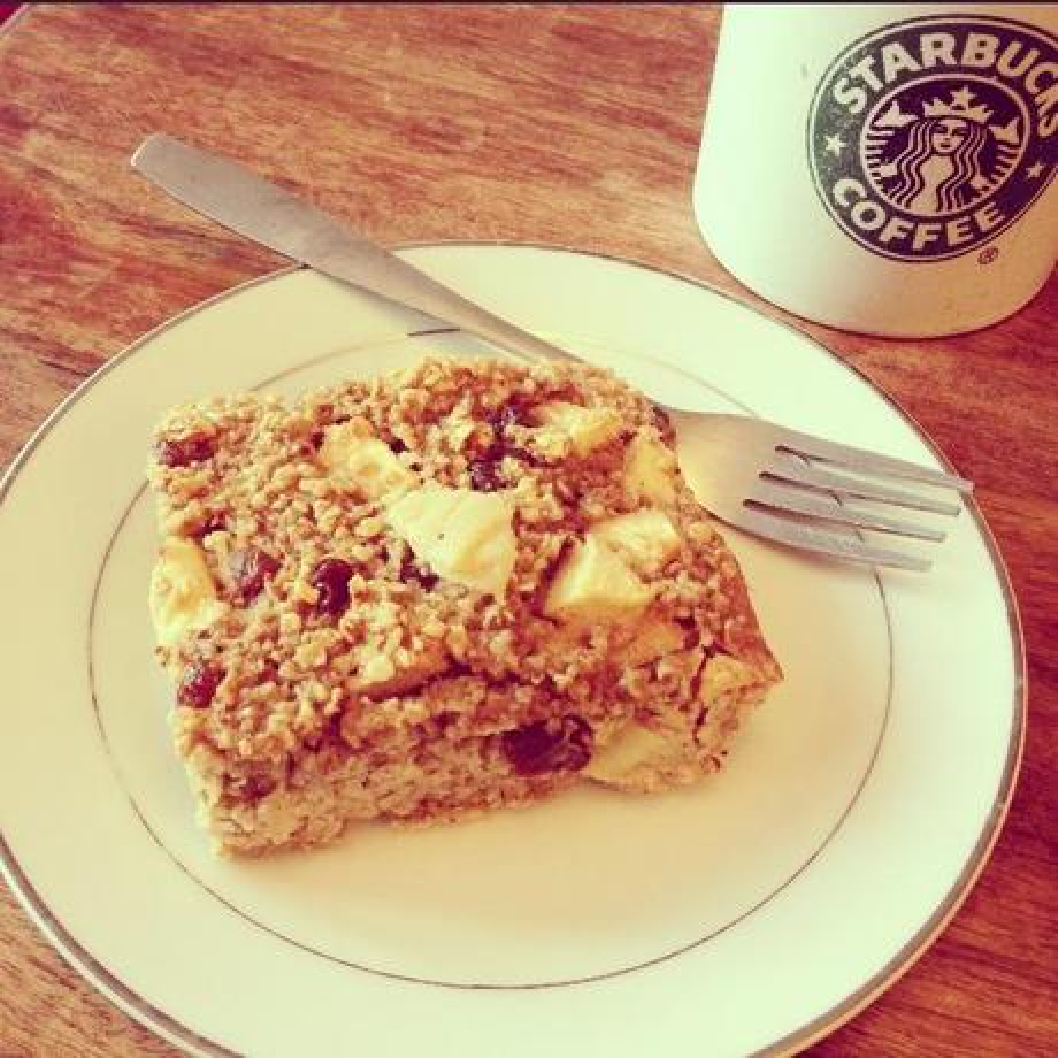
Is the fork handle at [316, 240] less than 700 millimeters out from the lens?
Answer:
yes
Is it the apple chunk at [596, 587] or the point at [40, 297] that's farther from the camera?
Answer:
point at [40, 297]
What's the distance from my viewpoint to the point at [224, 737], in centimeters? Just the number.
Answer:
31.7
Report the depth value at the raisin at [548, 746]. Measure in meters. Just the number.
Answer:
0.331
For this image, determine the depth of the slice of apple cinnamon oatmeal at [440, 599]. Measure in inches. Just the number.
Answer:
13.0
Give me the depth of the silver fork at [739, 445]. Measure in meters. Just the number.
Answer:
0.378
